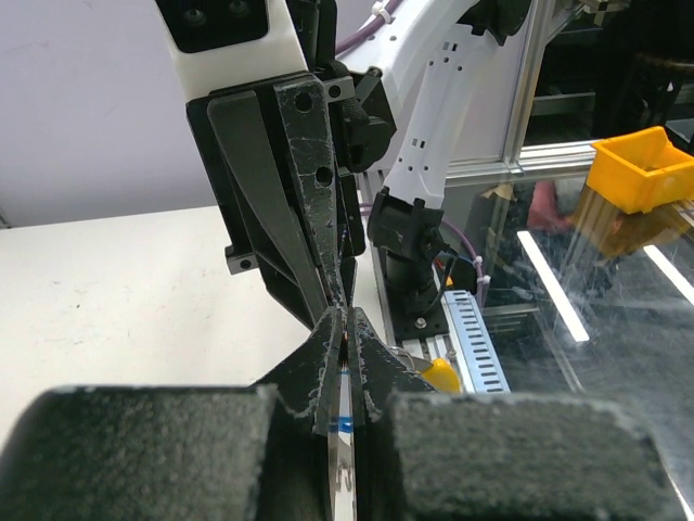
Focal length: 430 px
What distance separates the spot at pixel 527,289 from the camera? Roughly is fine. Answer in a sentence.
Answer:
The spot at pixel 527,289 appears at a camera distance of 58 centimeters.
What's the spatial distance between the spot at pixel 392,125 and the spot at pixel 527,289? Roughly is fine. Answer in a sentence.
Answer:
Measured point to point, the spot at pixel 392,125 and the spot at pixel 527,289 are 35 centimeters apart.
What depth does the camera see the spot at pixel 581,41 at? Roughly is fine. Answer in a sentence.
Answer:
The spot at pixel 581,41 appears at a camera distance of 209 centimeters.
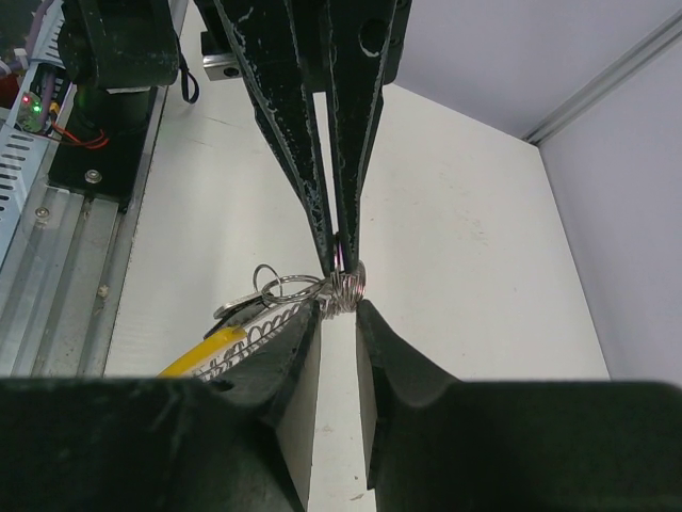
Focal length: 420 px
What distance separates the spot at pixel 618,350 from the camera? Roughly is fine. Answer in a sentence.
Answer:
The spot at pixel 618,350 appears at a camera distance of 66 centimeters.
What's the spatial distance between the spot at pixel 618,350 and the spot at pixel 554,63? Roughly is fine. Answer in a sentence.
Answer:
Measured point to point, the spot at pixel 618,350 and the spot at pixel 554,63 are 51 centimeters apart.
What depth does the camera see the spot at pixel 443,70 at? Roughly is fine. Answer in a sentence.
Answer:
The spot at pixel 443,70 appears at a camera distance of 75 centimeters.
